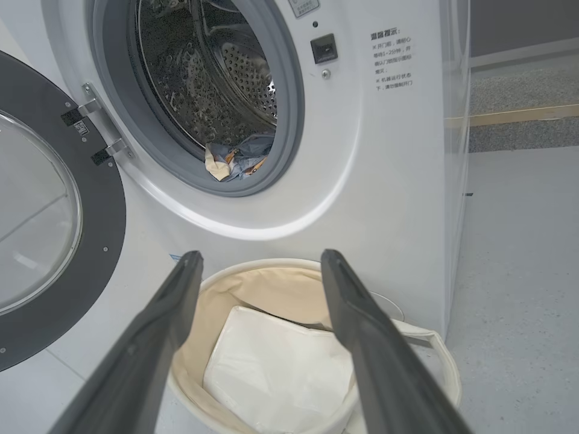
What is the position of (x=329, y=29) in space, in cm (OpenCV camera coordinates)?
(3.6, -17.1, 27.3)

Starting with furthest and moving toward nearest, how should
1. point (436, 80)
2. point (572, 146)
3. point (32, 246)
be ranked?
point (572, 146), point (32, 246), point (436, 80)

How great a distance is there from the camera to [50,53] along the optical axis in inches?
16.40

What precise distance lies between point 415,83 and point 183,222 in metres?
0.466

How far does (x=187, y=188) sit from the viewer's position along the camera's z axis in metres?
0.535

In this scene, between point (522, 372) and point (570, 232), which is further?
point (570, 232)

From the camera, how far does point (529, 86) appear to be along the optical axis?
2.874 ft

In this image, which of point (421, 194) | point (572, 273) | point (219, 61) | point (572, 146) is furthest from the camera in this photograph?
point (572, 146)

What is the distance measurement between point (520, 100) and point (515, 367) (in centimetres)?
71.4

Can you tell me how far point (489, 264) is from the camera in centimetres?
61.4

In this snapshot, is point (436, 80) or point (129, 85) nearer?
point (436, 80)

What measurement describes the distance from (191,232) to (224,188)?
6.20 inches

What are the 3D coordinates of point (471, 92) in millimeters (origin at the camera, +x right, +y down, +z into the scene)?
(542, -372, 933)

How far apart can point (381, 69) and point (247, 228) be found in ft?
1.121

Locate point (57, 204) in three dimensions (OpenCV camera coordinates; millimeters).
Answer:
(-359, -19, 427)

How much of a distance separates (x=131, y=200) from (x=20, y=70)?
0.299 m

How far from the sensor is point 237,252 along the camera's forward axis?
56.7cm

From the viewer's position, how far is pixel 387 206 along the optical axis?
35.2 centimetres

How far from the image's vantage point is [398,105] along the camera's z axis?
275 mm

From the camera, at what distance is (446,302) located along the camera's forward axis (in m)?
0.426

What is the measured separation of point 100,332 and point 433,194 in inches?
35.48

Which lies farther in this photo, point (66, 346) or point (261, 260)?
point (66, 346)

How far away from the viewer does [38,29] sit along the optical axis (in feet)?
1.284
